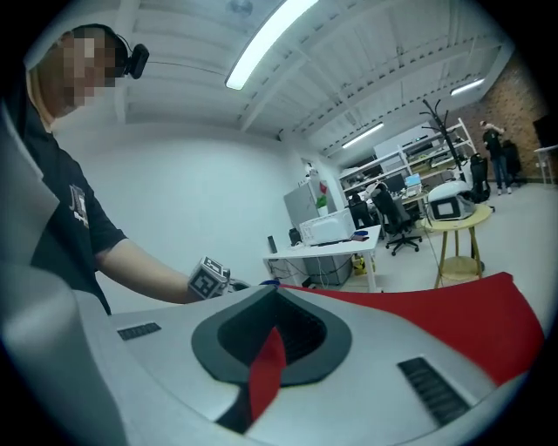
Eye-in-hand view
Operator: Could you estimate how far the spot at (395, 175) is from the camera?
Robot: 2.34 meters
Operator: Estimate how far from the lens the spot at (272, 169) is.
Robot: 2.09 meters
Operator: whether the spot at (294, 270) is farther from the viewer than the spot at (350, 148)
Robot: no
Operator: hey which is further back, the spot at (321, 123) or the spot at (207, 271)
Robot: the spot at (321, 123)
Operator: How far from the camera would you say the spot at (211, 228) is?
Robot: 1.30 meters
